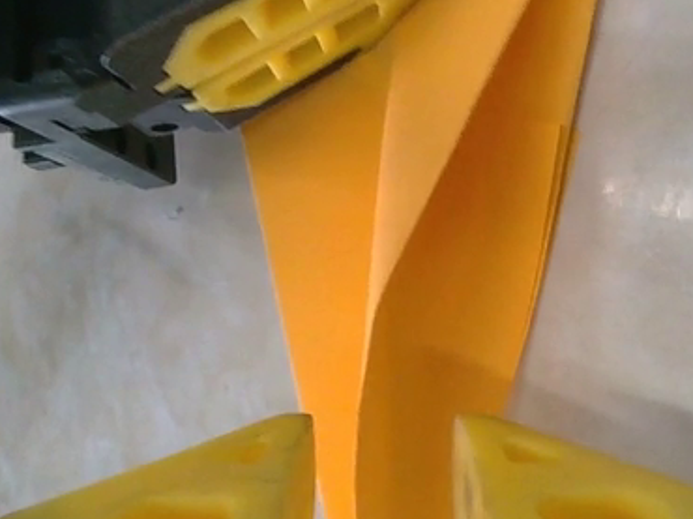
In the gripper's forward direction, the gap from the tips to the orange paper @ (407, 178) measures 0.053 m.
